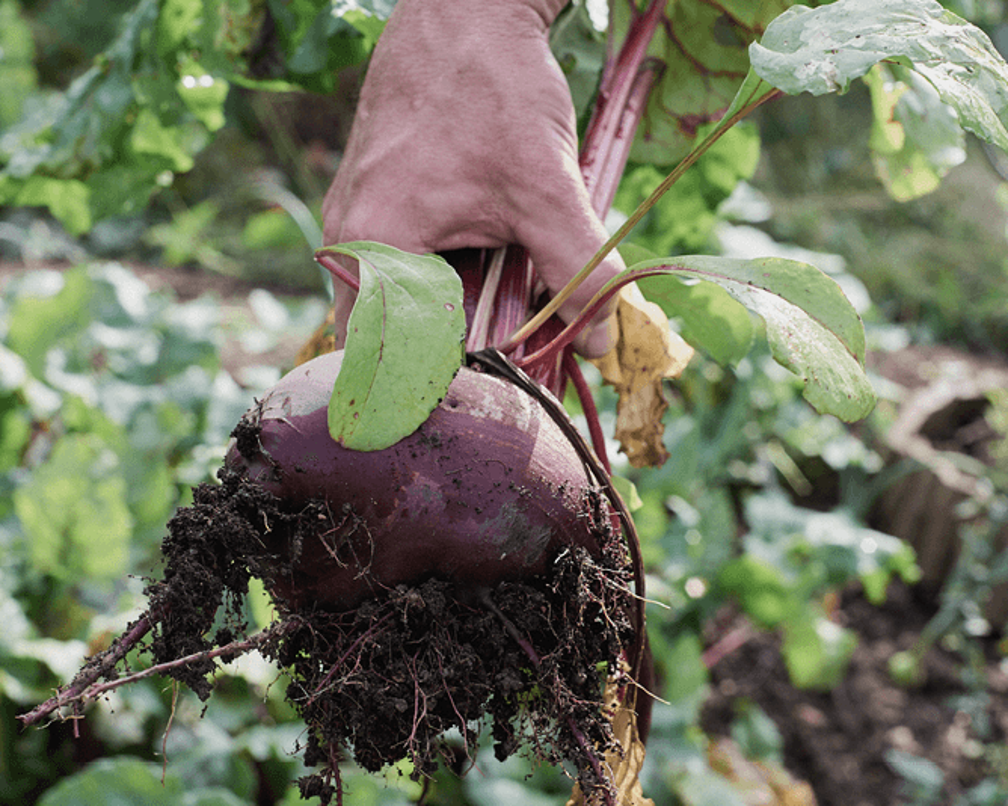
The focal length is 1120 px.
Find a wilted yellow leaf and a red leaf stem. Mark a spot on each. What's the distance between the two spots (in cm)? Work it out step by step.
Wilted yellow leaf: pixel (642, 375), depth ≈ 44.0 cm
Red leaf stem: pixel (587, 408), depth ≈ 44.6 cm
Difference in the image plane ≈ 2.5 cm
Depth difference = 44.6 - 44.0 = 0.6 cm
Total distance = √(difference in the image plane² + depth difference²) = √(2.5² + 0.6²) = 2.6 cm
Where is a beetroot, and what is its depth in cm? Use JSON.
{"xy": [417, 491], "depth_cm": 36.3}
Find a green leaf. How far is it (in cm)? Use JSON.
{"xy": [795, 322], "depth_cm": 34.5}
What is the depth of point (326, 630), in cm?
37.8
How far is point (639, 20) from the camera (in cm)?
49.1
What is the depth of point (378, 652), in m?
0.365
